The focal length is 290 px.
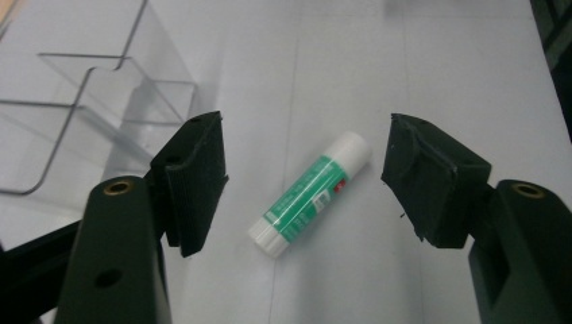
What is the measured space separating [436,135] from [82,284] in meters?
0.10

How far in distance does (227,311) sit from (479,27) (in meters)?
0.30

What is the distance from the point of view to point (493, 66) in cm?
23.2

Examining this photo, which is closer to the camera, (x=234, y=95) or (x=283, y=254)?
(x=283, y=254)

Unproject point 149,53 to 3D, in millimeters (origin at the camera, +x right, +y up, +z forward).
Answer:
(-85, 68, 181)

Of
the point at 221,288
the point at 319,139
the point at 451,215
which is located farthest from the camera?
the point at 319,139

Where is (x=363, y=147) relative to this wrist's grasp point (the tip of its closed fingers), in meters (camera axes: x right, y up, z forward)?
(0.046, 0.005, 0.083)

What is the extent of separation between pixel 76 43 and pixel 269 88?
20.0cm

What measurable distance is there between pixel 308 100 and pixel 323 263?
0.407 feet

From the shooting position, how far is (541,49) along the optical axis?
235mm

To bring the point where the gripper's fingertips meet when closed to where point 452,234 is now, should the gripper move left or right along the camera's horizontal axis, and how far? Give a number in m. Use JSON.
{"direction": "right", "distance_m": 0.043}

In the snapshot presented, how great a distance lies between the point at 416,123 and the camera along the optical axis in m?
0.10

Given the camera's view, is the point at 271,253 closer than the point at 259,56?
Yes

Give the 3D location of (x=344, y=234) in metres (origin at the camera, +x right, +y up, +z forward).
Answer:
(0.039, -0.048, 0.194)

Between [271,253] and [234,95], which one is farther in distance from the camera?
[234,95]

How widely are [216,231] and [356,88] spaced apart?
15.4 centimetres

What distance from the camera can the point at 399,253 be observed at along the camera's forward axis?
0.19 m

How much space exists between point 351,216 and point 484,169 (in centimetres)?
12.8

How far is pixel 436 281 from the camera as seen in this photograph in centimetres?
17.9

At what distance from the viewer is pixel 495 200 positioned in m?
0.07

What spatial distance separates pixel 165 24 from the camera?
0.28 metres

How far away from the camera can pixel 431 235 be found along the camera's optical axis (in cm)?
8.7

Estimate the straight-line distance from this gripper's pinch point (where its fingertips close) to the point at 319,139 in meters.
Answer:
0.12

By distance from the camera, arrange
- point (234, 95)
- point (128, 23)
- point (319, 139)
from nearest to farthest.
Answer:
point (319, 139), point (234, 95), point (128, 23)

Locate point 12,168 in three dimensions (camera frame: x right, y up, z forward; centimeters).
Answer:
(-22.2, -0.5, 23.7)

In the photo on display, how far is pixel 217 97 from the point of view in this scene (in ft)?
0.80

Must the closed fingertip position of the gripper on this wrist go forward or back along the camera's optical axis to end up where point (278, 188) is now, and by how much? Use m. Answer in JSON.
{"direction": "forward", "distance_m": 0.102}
